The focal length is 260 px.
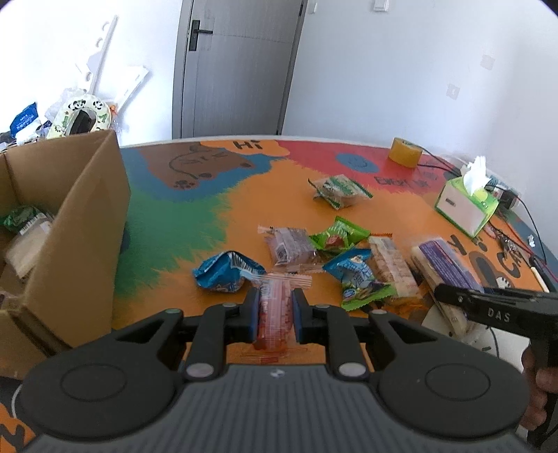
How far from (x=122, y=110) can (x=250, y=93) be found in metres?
0.953

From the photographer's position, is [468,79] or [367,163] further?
[468,79]

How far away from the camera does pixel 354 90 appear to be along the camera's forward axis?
3.971 feet

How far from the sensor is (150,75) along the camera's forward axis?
136.3 centimetres

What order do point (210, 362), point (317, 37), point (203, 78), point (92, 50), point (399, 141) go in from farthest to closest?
point (203, 78)
point (317, 37)
point (92, 50)
point (399, 141)
point (210, 362)

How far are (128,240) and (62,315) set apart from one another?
0.169 metres

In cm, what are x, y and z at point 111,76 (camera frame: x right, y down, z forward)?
(-109.6, -103.5, 122.7)

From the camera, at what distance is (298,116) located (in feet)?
5.849

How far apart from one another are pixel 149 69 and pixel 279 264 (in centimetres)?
178.7

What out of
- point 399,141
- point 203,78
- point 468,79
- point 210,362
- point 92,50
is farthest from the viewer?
point 203,78

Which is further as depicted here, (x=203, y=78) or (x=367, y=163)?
(x=203, y=78)

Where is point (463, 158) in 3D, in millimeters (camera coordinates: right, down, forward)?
(688, -274, 750)

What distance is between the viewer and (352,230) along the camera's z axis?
0.268m

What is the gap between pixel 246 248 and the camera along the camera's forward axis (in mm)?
262

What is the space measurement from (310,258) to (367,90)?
124.5cm

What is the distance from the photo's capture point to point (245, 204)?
322 millimetres

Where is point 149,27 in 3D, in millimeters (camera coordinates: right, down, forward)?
(-827, -1335, 1135)

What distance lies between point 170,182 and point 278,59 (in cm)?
180.9

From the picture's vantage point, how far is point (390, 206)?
0.388m

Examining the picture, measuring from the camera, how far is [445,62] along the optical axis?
0.692 meters

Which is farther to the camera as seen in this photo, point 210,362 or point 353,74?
point 353,74

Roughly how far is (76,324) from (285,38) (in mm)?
2092

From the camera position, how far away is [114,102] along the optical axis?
129.5 cm
